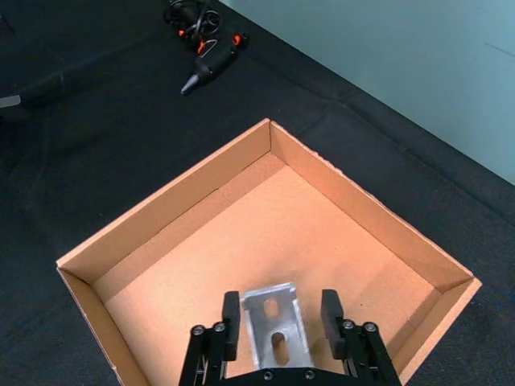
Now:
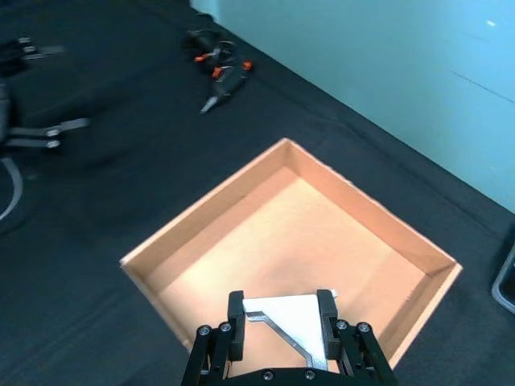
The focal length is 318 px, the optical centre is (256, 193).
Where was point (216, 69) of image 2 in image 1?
[201, 44]
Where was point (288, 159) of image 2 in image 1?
[272, 144]
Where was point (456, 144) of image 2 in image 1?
[488, 130]
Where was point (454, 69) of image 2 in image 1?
[487, 41]
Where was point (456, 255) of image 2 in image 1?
[475, 266]
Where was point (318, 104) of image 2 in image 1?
[316, 81]
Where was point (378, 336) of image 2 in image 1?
hidden
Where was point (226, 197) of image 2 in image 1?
[193, 189]
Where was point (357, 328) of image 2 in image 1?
on the gripper
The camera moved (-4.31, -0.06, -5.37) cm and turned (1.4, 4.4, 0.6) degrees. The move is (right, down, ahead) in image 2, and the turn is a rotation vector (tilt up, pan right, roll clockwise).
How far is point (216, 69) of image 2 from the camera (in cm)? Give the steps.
In image 1: (201, 44)
Lens distortion: small
With the camera's turn undone = (201, 44) rotated by (-1.4, -4.4, -0.6) degrees = (175, 52)
Shift in x = 175 - 216 = -41 px
Pixels from centre = 175 - 256 = -81 px
Depth = (focal length × move right - pixels from centre × move ahead) / shift = (318 × (-4.31) - (-81) × (-5.37)) / (-41) = (-1370.58 - 434.97) / (-41) = -1805.55 / (-41) = 44.0 cm
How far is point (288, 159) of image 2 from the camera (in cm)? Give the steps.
In image 1: (272, 144)
Lens distortion: small
With the camera's turn undone = (272, 144) rotated by (-1.4, -4.4, -0.6) degrees = (247, 152)
Shift in x = 247 - 288 = -41 px
Pixels from centre = 247 - 256 = -9 px
Depth = (focal length × move right - pixels from centre × move ahead) / shift = (318 × (-4.31) - (-9) × (-5.37)) / (-41) = (-1370.58 - 48.33) / (-41) = -1418.91 / (-41) = 34.6 cm
